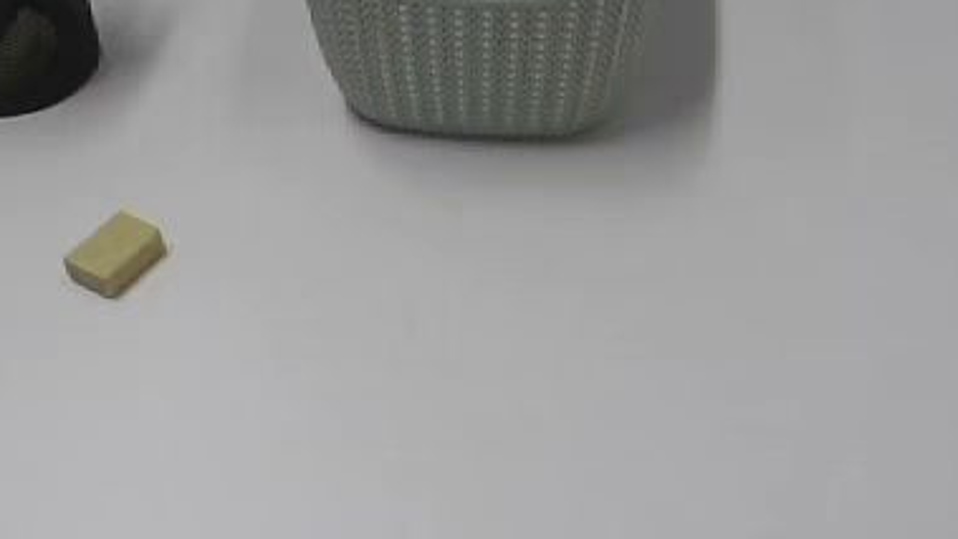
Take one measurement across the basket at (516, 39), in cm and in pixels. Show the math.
Real span ~ 13.2 cm
Edge pixels: (309, 5), (650, 5)
Span in the image = 650 - 309 = 341 px
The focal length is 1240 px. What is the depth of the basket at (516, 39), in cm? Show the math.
Depth = focal length * real span / span in the image = 1240 * 13.2 / 341 = 48.0 cm
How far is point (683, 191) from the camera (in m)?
0.50
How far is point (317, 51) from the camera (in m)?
0.56
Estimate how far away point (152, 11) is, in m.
0.58
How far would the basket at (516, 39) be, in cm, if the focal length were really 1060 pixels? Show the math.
Depth = focal length * real span / span in the image = 1060 * 13.2 / 341 = 41.0 cm
